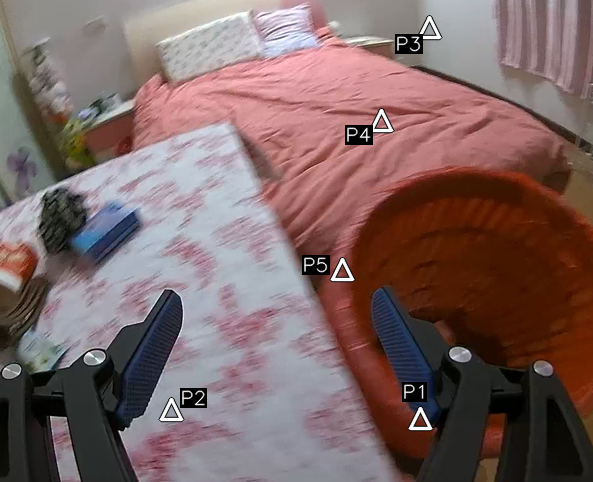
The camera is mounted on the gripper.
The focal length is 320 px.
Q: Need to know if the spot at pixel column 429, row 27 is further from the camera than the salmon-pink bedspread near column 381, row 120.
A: yep
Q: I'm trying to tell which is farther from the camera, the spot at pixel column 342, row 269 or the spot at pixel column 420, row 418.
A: spot at pixel column 342, row 269
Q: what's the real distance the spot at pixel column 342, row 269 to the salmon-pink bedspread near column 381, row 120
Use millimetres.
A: 879
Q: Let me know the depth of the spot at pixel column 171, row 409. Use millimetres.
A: 161
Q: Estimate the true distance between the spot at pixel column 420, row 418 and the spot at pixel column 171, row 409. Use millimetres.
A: 143
